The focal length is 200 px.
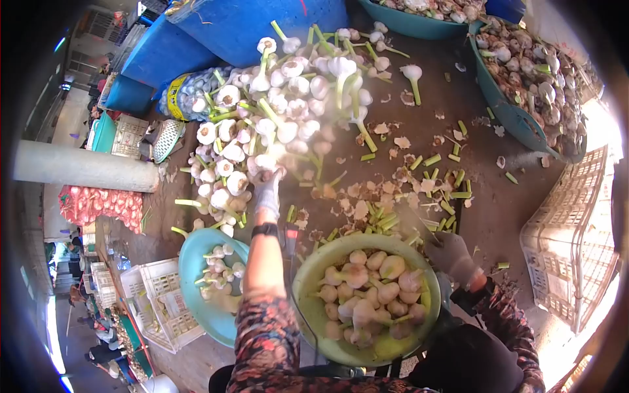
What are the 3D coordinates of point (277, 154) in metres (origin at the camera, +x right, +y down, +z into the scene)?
(-0.116, -0.147, 0.529)

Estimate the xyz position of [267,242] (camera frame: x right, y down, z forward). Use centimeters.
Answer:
(-10.2, 6.7, 38.4)

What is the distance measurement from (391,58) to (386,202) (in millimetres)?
492

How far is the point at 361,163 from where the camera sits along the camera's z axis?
0.544 m

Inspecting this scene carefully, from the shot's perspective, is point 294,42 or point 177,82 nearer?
point 294,42

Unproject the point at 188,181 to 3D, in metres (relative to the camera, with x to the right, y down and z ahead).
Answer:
(-0.554, -0.115, 0.714)

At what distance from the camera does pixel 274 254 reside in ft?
1.241

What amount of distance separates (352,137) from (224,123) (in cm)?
37.6

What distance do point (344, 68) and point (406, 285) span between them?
1.694ft

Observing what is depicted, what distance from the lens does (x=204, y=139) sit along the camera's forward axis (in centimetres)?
51.7

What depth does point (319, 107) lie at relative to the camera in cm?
46.2

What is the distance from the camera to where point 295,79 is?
42.2 cm

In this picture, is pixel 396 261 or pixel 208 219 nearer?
pixel 396 261

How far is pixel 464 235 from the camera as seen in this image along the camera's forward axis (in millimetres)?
429

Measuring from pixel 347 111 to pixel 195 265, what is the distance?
705 millimetres

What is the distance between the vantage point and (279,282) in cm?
33.0

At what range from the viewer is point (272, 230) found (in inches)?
16.14

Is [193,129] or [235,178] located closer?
[235,178]

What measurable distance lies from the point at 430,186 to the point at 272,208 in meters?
0.402

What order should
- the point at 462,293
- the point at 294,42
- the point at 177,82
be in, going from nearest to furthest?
the point at 462,293
the point at 294,42
the point at 177,82

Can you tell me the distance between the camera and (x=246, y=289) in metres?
0.302

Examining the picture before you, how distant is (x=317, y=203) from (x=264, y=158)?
0.634ft

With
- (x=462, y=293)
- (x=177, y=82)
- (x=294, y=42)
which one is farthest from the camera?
(x=177, y=82)
